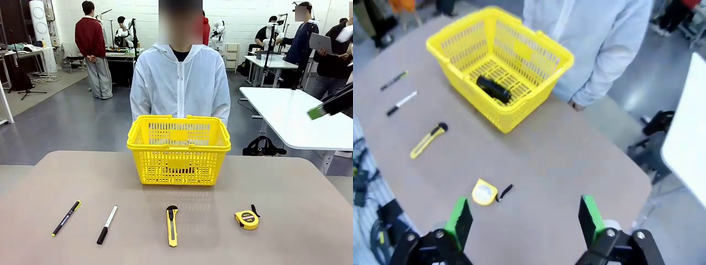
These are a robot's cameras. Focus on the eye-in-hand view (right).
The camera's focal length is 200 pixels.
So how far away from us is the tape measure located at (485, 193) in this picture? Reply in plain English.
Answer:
The distance between the camera and the tape measure located at (485, 193) comes out to 19.0 inches.
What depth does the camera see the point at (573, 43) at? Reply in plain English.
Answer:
The camera is separated from the point at (573, 43) by 25.0 inches.
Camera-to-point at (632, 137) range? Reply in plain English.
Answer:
Looking through the camera, the point at (632, 137) is about 69.3 inches away.
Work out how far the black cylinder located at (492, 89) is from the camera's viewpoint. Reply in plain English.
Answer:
In camera coordinates, the black cylinder located at (492, 89) has a depth of 23.2 inches.
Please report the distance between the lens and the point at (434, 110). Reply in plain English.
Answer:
The image puts the point at (434, 110) at a depth of 23.3 inches.
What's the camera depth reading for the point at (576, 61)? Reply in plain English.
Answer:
The image puts the point at (576, 61) at a depth of 26.7 inches.
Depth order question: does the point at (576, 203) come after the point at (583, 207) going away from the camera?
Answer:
Yes
